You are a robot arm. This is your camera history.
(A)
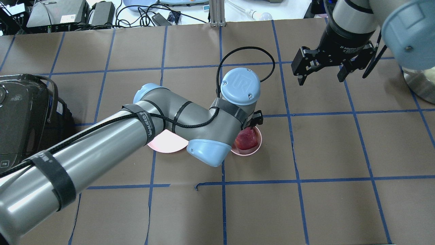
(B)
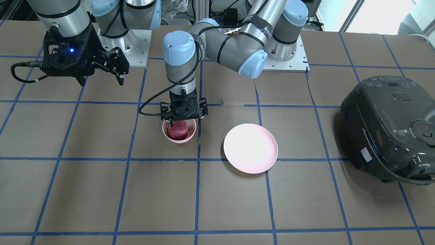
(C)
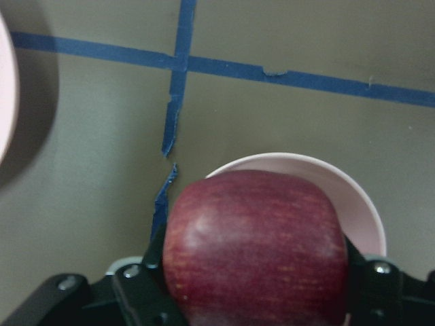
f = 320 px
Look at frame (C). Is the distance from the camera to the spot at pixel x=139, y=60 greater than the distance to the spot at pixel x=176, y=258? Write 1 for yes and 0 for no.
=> 1
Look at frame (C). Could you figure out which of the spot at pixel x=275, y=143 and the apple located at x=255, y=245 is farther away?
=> The spot at pixel x=275, y=143
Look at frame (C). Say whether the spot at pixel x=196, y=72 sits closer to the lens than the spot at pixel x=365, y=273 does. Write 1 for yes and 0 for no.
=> 0
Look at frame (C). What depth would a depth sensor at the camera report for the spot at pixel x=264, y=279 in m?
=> Approx. 0.111 m
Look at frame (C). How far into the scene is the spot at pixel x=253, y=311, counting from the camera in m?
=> Approx. 0.110 m
